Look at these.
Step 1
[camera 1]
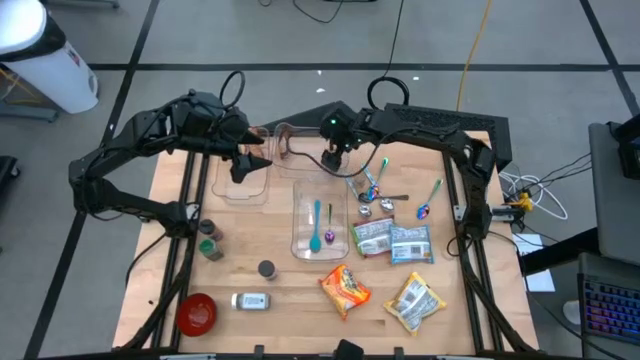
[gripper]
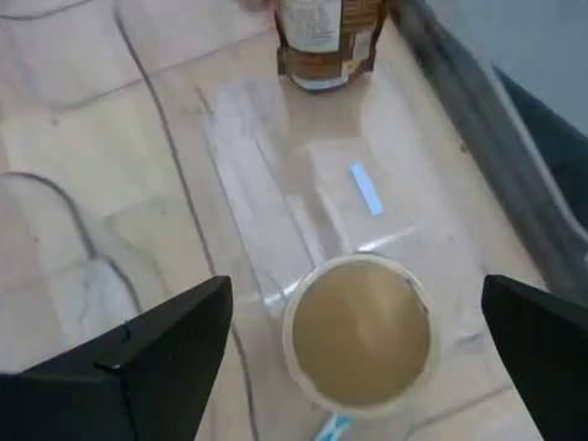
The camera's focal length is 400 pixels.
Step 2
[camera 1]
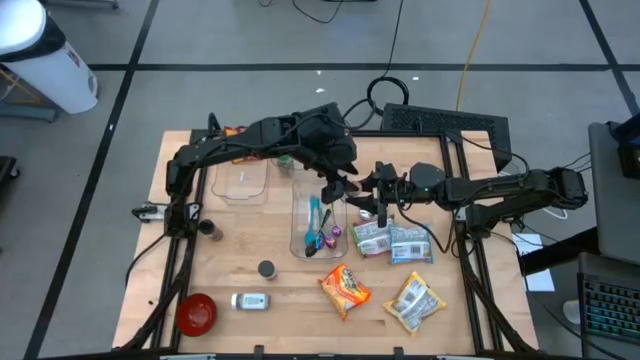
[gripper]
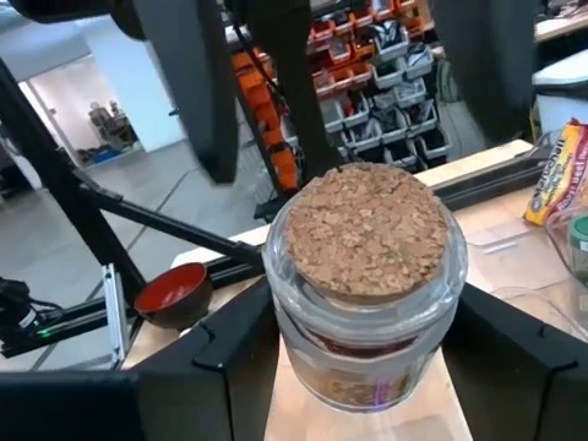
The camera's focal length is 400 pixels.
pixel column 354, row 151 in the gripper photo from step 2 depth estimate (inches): 88
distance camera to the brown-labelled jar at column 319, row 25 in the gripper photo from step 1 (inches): 9
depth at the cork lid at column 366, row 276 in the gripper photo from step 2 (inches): 3
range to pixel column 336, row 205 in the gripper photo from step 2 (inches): 3
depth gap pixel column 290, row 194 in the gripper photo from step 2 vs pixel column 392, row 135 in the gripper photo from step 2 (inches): 24
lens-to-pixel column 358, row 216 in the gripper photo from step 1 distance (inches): 11
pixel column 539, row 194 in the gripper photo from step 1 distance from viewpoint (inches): 10
